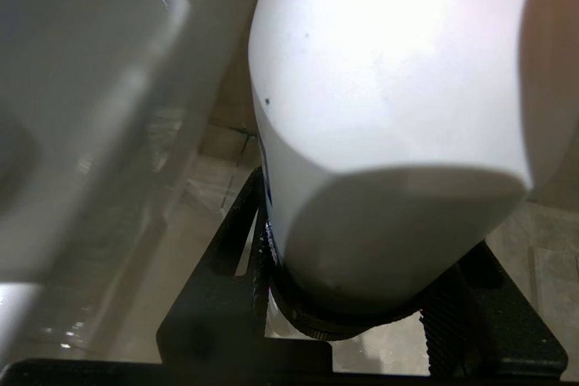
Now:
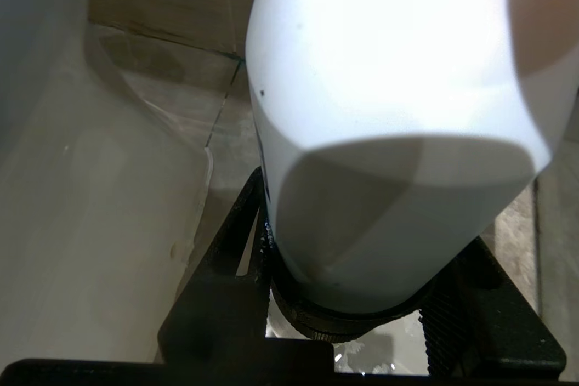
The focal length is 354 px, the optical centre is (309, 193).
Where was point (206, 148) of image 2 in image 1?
[221, 209]
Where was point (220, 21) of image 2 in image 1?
[233, 107]
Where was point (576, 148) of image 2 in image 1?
[523, 205]
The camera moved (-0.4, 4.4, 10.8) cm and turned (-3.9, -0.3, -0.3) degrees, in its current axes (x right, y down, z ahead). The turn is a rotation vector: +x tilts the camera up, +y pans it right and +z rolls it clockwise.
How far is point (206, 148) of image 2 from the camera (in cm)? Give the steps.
Same point in image 1: (221, 209)
Lens distortion: small
Without the rotation = (221, 209) rotated by (3.9, 0.3, 0.3) degrees = (223, 184)
Disparity in y = 184 - 148 = 36 px
Pixels from centre = 184 - 193 = -9 px
Depth = (focal length × move down - pixels from centre × move ahead) / disparity = (354 × 4.4 - (-9) × 10.8) / 36 = (1557.6 - (-97.2)) / 36 = 1654.8 / 36 = 46.0 cm
